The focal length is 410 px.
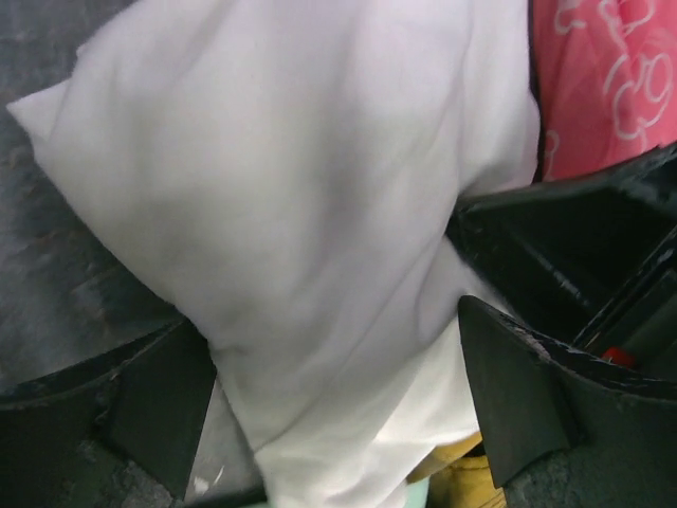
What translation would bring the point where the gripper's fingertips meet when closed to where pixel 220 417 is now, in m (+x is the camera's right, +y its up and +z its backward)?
(-0.045, -0.044, -0.008)

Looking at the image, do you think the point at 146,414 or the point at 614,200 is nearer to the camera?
the point at 146,414

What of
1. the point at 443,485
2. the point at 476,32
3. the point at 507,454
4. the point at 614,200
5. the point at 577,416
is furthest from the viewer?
the point at 443,485

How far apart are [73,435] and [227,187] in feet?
0.205

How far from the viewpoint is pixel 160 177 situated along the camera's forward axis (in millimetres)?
102

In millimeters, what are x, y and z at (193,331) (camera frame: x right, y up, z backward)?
(-44, -23, -118)

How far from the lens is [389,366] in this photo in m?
0.139

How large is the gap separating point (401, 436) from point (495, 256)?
7.7 centimetres

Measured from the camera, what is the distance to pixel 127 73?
99 millimetres

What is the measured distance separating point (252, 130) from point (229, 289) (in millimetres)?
43

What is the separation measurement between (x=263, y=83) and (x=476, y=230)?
0.326 ft

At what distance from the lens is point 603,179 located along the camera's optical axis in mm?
124

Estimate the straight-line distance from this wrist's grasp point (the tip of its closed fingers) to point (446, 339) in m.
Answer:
0.042

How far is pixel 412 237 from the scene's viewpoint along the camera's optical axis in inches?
5.30

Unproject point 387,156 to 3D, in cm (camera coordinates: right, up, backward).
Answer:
(1.3, 2.9, -12.6)

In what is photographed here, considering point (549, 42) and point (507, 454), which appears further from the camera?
point (549, 42)

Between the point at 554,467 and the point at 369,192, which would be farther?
the point at 369,192

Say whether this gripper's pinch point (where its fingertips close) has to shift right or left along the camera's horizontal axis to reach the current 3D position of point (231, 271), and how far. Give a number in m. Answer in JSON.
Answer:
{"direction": "left", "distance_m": 0.029}

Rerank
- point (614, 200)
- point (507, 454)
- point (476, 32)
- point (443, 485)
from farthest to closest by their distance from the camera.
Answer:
1. point (443, 485)
2. point (476, 32)
3. point (614, 200)
4. point (507, 454)

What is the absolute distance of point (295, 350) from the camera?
0.125 metres

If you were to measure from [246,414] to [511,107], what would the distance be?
0.508 feet

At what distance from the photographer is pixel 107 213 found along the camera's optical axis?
106mm

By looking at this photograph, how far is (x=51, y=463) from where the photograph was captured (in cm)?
6.1

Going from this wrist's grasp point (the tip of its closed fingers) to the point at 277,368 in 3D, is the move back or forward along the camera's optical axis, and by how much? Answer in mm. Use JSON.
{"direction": "back", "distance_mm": 22}

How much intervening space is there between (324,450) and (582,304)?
102mm

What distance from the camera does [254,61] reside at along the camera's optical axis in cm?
10.6

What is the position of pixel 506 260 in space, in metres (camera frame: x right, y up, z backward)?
(0.062, -0.003, -0.158)
